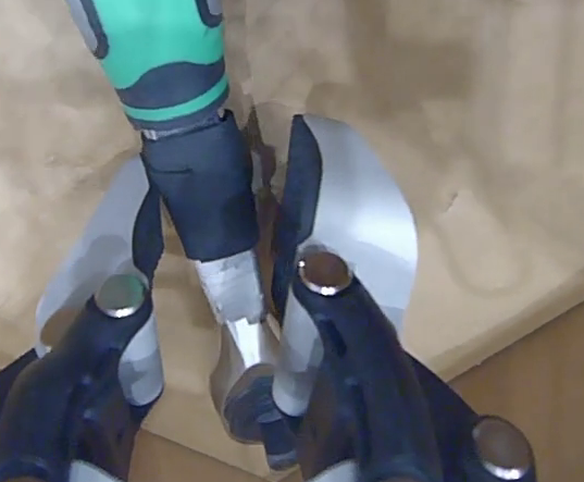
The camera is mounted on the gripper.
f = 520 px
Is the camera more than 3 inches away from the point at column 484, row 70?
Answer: yes
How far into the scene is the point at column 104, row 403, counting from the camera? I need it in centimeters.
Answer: Somewhere near 8.2 centimeters.
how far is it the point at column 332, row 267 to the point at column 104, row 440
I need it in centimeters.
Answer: roughly 4.3 centimeters
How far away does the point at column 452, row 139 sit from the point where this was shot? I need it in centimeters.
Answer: The depth is 15.1 centimeters.
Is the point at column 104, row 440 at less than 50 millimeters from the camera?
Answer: no
